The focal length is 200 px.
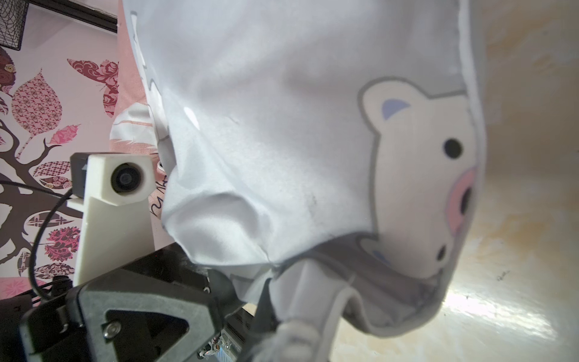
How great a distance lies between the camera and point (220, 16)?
0.076 m

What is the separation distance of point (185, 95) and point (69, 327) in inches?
5.13

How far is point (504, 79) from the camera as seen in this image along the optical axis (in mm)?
123

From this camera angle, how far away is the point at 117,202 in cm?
13.6

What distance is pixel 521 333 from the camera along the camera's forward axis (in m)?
0.118

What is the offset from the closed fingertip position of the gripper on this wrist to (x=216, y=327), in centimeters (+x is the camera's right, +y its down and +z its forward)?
(-3.3, 1.8, 0.4)

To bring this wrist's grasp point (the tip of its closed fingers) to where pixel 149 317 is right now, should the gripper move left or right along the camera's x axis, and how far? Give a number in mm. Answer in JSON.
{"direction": "left", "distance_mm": 79}

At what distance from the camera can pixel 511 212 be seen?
121 millimetres

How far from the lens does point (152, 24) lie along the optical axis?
0.343 ft

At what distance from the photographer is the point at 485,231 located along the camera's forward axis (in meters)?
0.130

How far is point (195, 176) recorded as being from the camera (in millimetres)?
103

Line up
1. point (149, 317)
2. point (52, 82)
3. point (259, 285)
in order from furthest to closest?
point (52, 82) → point (149, 317) → point (259, 285)

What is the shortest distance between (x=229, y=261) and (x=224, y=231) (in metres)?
0.015

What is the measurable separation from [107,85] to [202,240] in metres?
0.810

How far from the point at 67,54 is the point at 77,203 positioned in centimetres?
74.5

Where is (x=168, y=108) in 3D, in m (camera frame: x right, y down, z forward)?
(-0.057, -0.032, 0.100)

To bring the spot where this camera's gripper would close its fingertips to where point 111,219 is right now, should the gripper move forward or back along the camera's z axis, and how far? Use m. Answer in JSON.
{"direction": "forward", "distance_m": 0.046}

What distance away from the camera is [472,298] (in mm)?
134

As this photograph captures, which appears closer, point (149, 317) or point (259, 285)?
point (259, 285)

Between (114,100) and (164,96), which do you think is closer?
(164,96)

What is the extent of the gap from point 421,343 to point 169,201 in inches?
8.11

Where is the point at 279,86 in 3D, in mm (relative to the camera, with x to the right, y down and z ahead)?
(-1, -28, 67)

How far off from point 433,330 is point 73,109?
0.891m

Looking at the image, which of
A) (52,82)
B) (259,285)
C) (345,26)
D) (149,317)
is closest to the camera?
(345,26)

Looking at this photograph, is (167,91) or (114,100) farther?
(114,100)

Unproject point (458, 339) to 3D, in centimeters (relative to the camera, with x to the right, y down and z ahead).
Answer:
(12.0, 10.4, 13.9)

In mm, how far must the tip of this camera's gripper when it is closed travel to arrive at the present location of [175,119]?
93
